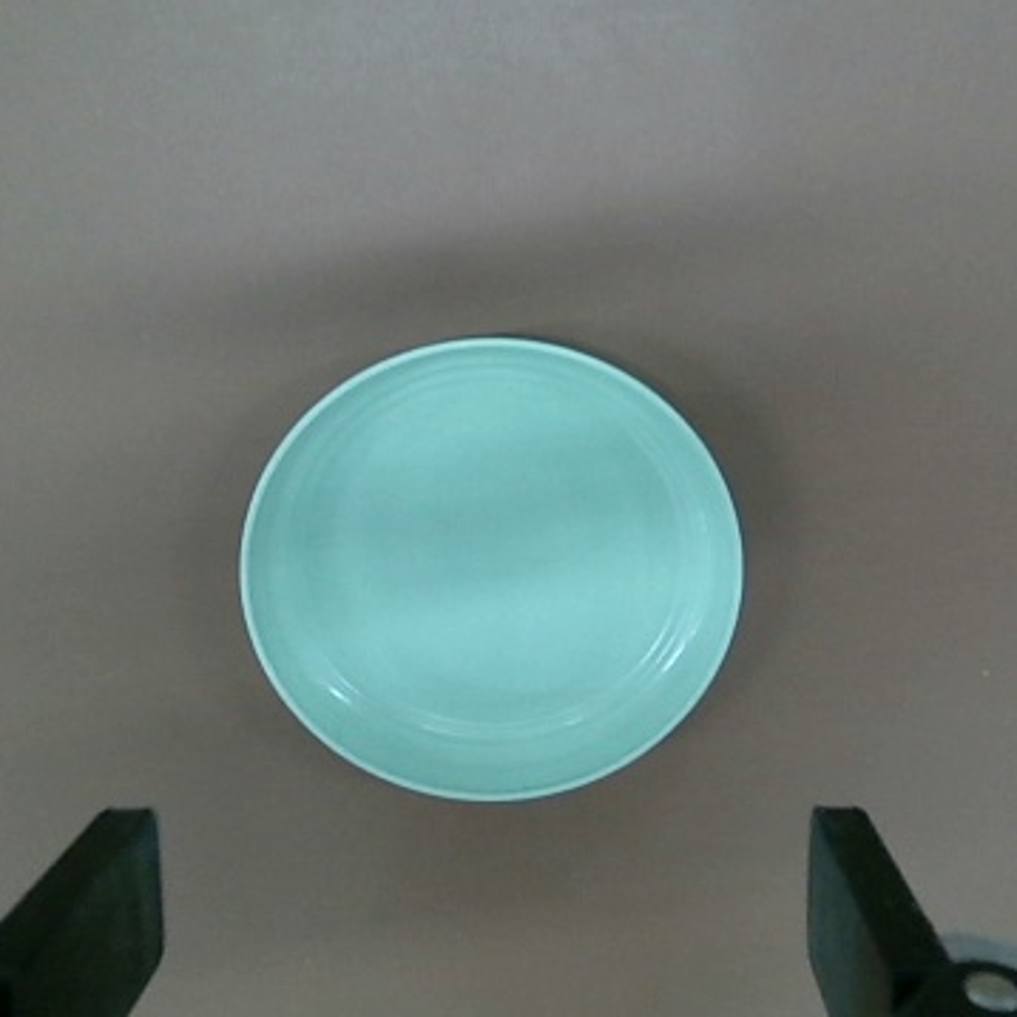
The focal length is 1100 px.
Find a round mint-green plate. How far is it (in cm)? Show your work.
Pixel: (495, 552)
Edges: (242, 569), (740, 569)
Size in the image = 740 - 242 = 498 px
Real size: about 19.6 cm
Depth = focal length * real size / size in the image = 1100 * 19.6 / 498 = 43.3 cm
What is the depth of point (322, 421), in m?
0.419
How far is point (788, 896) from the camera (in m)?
0.507
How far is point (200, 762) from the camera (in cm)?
47.5
